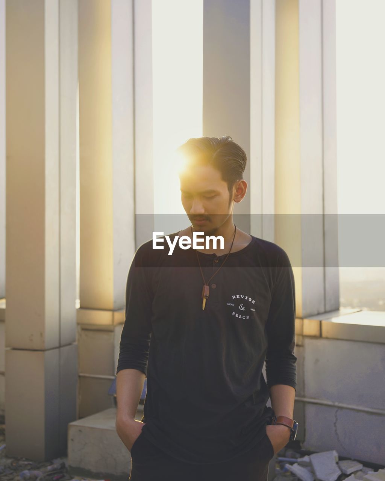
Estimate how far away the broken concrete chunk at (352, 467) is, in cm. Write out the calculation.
Edges: (338, 467), (363, 467)
Physical size ~ 16.4 cm
Size in the image = 363 - 338 = 25 px
Focal length ~ 510 px
Depth = focal length * physical size / size in the image = 510 * 16.4 / 25 = 334.6 cm
